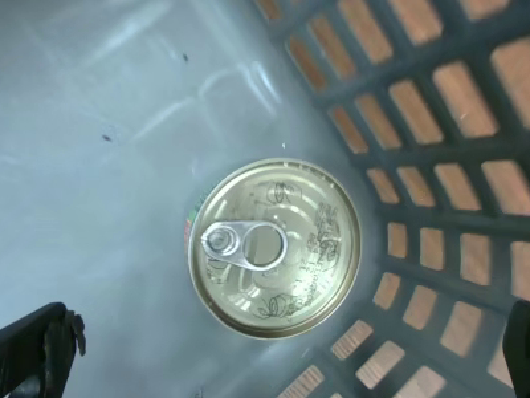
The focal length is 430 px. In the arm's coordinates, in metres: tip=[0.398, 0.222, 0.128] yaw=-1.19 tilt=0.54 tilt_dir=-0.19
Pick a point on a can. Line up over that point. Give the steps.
Can: pixel (273, 227)
Going straight down, the gripper lands at: (213, 243)
Gap right in the picture ~ 0.029 m
Gap up in the picture ~ 0.007 m
Picture right, in the arm's axes = (cos(yaw), sin(yaw)) = (cos(-1.19), sin(-1.19)) = (0.372, -0.928)
Picture up, in the arm's axes = (-sin(yaw), cos(yaw)) = (0.928, 0.372)
Move = gap right * picture right + gap up * picture up = 0.029 * (0.372, -0.928) + 0.007 * (0.928, 0.372) = (0.017, -0.024) m
Goal = tip + move = (0.398, 0.222) + (0.017, -0.024) = (0.415, 0.198) m
Length of the move = sqrt(0.017**2 + (-0.024)**2) = 0.029 m
Lined up to begin with (within 0.02 m)? 0.029 >= 0.02, so no
